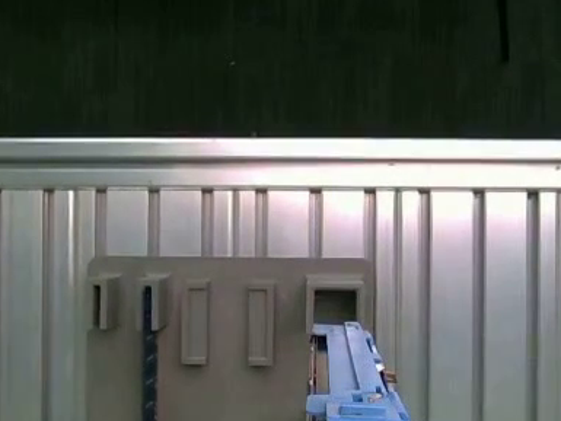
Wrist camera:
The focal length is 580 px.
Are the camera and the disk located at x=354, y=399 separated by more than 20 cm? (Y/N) N
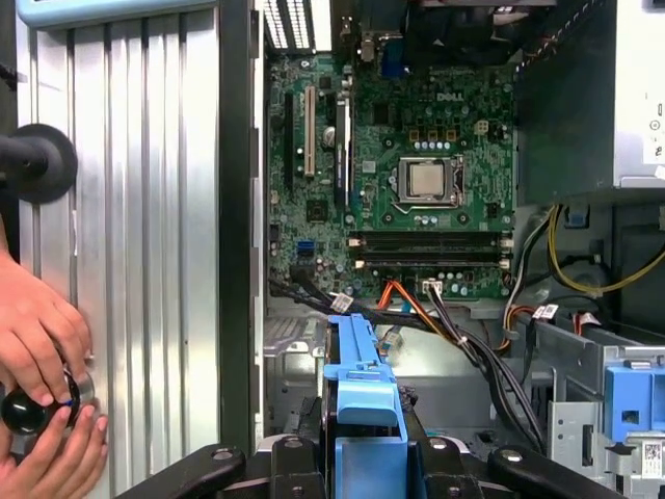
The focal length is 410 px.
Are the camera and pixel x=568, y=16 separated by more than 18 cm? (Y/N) Y
